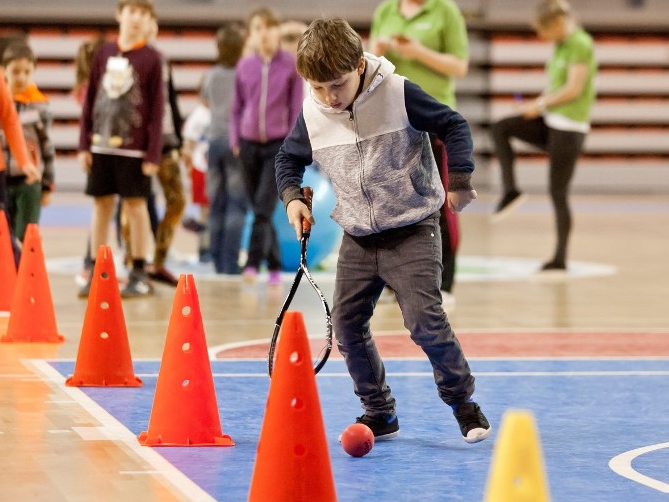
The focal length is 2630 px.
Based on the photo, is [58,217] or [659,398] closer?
[659,398]

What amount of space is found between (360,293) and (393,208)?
0.36m

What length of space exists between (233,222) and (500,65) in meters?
25.9

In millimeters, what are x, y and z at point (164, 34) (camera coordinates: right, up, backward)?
(-2794, 3558, -43325)

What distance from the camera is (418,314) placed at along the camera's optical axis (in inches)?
376

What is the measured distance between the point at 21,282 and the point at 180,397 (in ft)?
15.9

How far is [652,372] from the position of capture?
12977 millimetres

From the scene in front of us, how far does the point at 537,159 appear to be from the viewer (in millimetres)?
45377

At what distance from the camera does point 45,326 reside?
46.5 ft

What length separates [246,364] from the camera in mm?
13078

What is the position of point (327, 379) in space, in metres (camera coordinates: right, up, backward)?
(-0.03, -0.60, -12.35)

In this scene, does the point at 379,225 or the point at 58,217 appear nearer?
the point at 379,225

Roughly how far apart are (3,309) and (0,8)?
25148mm

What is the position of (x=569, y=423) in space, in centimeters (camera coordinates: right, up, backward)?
(93, -68, -1044)

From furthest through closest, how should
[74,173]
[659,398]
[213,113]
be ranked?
[74,173]
[213,113]
[659,398]

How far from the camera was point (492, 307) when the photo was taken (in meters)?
17.7

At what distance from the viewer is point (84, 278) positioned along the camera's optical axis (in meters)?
18.8

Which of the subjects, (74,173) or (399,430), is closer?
(399,430)

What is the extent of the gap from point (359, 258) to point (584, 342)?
5.27 m

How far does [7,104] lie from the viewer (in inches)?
637

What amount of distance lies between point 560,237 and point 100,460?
12739 mm

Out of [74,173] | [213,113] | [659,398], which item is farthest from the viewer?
[74,173]

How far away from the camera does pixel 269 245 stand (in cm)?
1950
